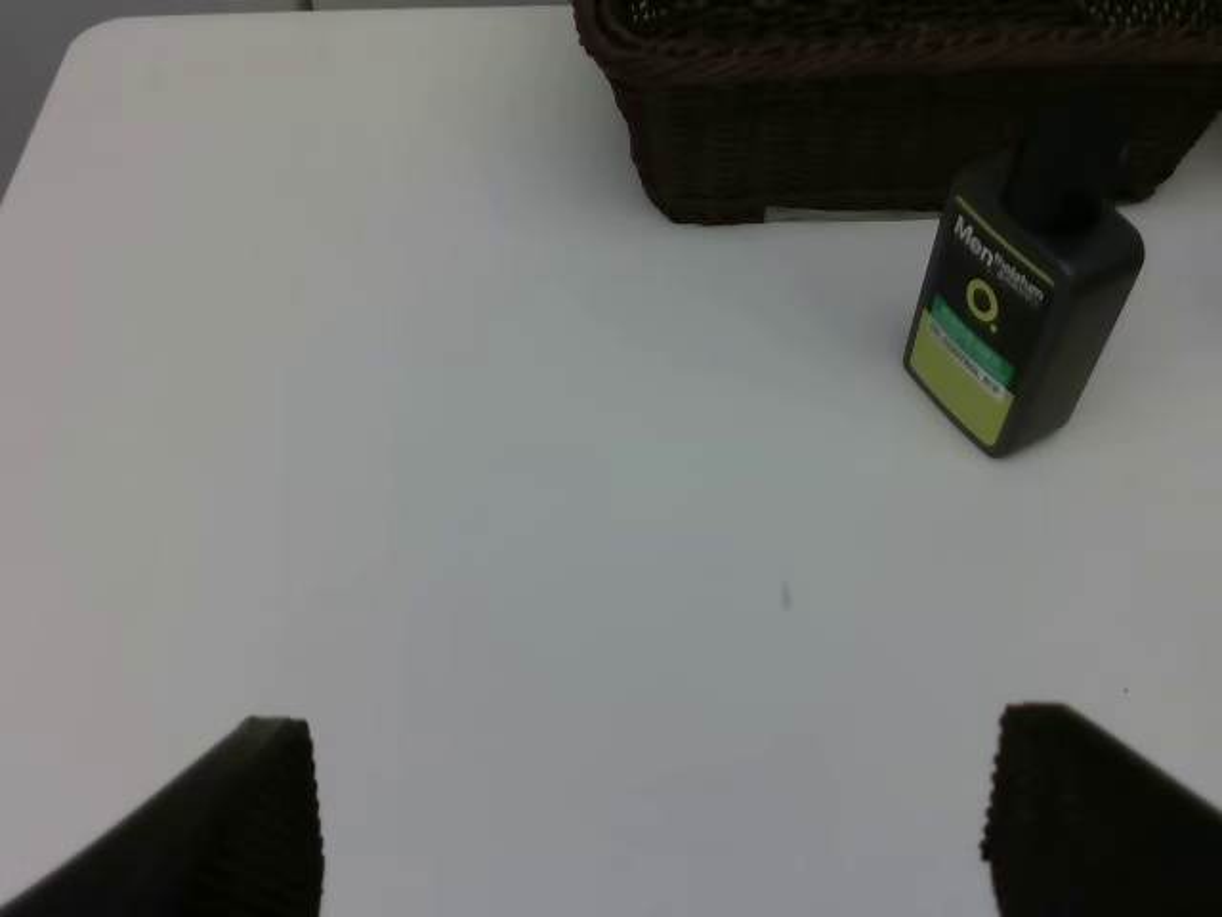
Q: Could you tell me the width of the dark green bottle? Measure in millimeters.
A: 65
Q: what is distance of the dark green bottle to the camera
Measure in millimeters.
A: 382
